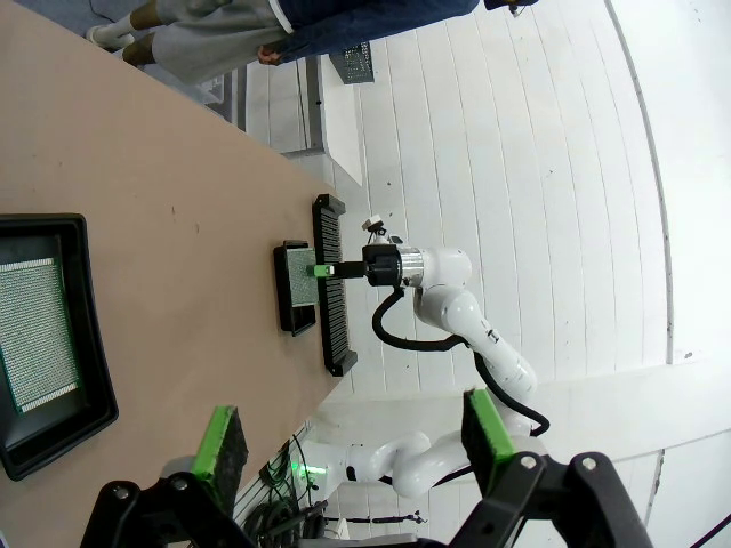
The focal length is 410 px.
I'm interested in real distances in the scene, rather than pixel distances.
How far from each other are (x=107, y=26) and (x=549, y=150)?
2.219m

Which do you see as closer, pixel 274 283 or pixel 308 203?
pixel 274 283

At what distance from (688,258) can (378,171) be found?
1909 mm

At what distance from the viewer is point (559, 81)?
6.570 feet

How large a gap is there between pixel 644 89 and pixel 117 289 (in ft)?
8.803

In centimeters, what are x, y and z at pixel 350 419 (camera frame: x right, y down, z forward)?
(-7.4, 81.4, 228.5)

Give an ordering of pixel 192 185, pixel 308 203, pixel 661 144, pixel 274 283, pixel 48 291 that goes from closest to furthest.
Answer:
1. pixel 48 291
2. pixel 192 185
3. pixel 274 283
4. pixel 308 203
5. pixel 661 144

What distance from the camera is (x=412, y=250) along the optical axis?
0.879m

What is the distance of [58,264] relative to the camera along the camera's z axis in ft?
0.983

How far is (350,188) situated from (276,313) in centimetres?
162.6

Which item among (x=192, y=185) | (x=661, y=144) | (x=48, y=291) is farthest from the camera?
(x=661, y=144)

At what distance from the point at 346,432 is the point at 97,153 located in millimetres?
2195

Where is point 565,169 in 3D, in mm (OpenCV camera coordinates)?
(1124, -602, 2044)

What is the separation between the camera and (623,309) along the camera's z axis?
6.610 ft

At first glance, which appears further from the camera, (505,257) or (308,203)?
(505,257)

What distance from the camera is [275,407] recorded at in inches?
29.33

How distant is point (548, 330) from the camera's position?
211.6cm

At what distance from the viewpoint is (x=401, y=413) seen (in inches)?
87.66

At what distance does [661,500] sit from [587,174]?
7.059ft

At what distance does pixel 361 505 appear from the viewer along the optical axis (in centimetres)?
233.7

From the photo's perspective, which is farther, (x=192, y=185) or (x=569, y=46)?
(x=569, y=46)

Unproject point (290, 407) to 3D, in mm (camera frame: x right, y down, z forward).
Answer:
(-149, 265, 814)

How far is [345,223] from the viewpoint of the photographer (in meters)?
2.323
